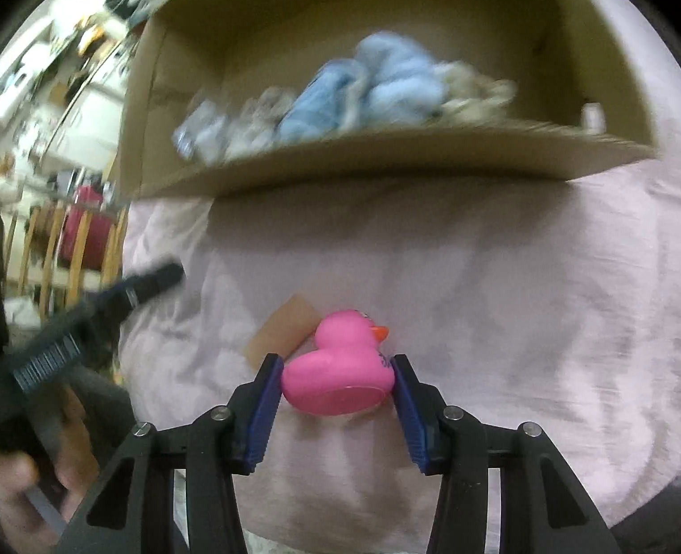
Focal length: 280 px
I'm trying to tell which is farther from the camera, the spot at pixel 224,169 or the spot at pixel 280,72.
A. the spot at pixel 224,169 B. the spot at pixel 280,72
B.
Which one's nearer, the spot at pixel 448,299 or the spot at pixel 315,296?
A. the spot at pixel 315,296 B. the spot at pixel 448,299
B.
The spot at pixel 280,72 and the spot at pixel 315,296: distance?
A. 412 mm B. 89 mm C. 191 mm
C.
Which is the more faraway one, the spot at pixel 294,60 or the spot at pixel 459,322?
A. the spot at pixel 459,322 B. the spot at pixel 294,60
B.
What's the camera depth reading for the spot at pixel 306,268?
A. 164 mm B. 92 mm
A.
